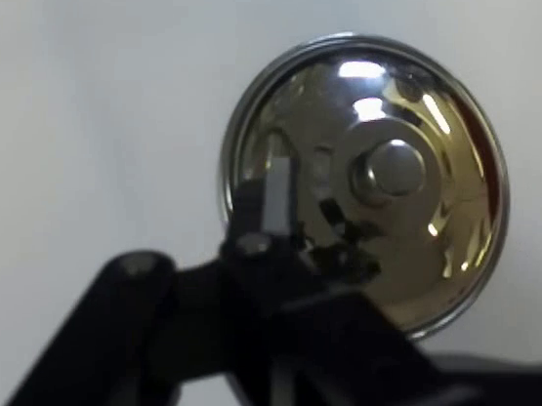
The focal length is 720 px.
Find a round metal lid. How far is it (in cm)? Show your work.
Position in the image: (352, 105)
Opposite edges: (249, 86), (500, 247)
Size in the image = sqrt((500 - 249)^2 + (247 - 86)^2) = 298 px
Real size ≈ 8.5 cm
Distance = focal length * real size / size in the image = 720 * 8.5 / 298 = 20.5 cm
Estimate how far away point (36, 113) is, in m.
0.197
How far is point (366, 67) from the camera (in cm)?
20.8
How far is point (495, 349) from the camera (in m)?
0.216
